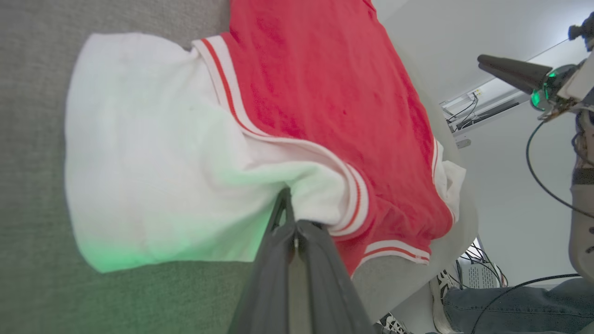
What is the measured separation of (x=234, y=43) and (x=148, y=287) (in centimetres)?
13.9

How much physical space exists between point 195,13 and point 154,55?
5.0 centimetres

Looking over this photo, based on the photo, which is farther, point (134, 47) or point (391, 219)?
point (391, 219)

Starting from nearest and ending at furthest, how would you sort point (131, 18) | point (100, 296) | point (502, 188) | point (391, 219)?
point (100, 296)
point (131, 18)
point (391, 219)
point (502, 188)

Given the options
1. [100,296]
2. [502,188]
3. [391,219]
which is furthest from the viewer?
[502,188]

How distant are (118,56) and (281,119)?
0.09 meters

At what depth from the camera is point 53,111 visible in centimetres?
8.9

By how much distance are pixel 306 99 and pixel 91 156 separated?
0.13 m

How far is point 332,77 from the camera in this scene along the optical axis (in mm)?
203

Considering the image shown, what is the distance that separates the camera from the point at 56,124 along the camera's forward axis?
89 millimetres

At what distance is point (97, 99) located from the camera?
0.302 ft

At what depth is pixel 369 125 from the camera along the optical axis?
220 millimetres

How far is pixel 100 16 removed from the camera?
0.11 m

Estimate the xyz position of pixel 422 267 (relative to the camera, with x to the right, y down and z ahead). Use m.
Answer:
(0.149, 0.125, 0.263)

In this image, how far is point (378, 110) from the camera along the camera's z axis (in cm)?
24.1

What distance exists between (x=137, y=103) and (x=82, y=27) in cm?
5.0

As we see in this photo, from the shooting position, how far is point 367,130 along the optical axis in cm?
21.7

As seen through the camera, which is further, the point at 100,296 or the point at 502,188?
the point at 502,188

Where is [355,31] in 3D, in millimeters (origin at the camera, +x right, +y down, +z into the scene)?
(67, -145, 252)

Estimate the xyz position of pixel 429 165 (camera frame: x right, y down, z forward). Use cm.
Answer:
(17.4, 0.5, 29.6)

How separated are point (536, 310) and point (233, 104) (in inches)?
36.52

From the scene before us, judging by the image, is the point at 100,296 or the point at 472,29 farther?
the point at 472,29

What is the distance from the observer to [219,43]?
135 millimetres
